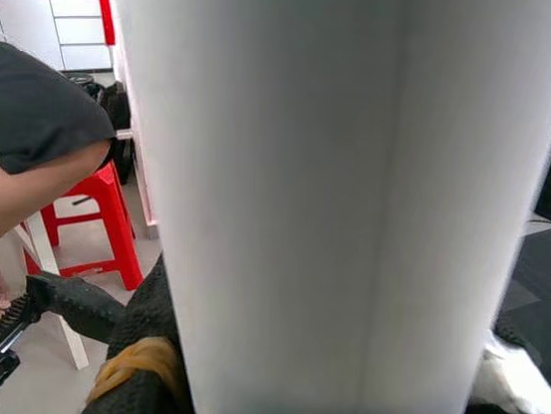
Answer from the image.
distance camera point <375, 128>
5 centimetres

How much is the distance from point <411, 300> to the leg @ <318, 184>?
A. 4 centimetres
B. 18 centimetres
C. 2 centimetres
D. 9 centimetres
C

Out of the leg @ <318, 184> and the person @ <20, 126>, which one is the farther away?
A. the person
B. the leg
A

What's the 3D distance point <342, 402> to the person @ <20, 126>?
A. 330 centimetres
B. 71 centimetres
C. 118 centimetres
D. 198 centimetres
B

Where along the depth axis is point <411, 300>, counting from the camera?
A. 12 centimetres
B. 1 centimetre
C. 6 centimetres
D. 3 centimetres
C

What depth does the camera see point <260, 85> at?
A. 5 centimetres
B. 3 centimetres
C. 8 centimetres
A

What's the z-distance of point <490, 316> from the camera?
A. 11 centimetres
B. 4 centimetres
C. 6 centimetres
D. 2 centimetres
C

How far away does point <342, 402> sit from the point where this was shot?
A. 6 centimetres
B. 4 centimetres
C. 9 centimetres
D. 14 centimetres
A

